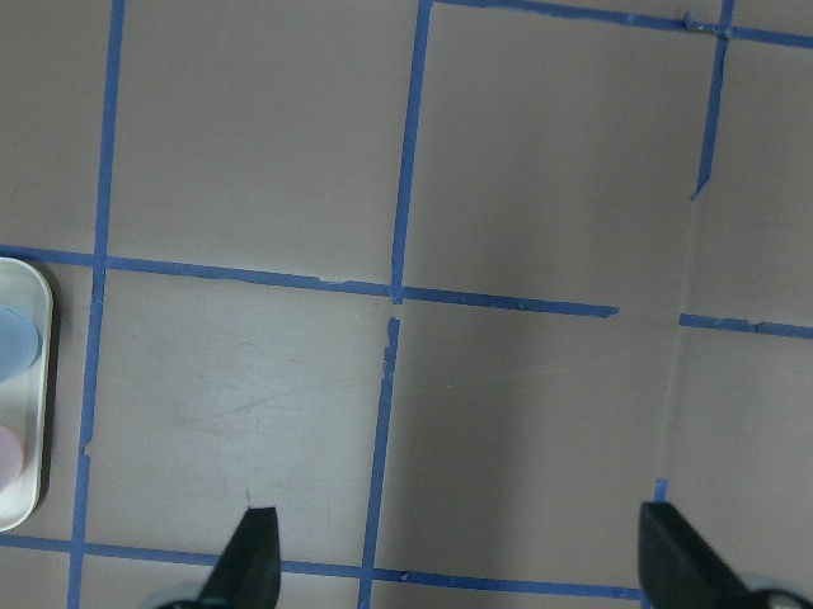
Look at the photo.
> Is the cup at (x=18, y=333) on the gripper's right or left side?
It's left for the cup at (x=18, y=333).
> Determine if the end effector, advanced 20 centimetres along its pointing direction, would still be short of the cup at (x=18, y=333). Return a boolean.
true
